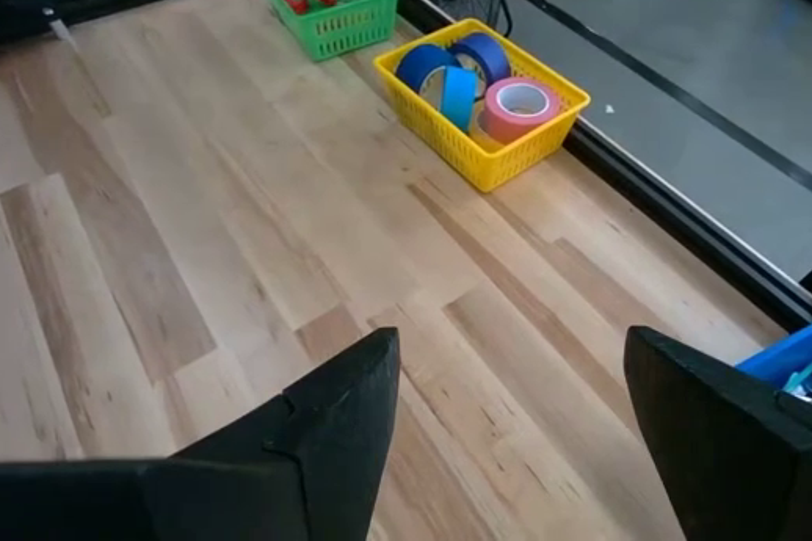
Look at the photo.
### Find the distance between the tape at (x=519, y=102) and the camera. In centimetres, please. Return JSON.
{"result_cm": 42}

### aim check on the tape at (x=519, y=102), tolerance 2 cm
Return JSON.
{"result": false}

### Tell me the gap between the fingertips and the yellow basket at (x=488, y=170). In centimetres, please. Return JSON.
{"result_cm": 29}

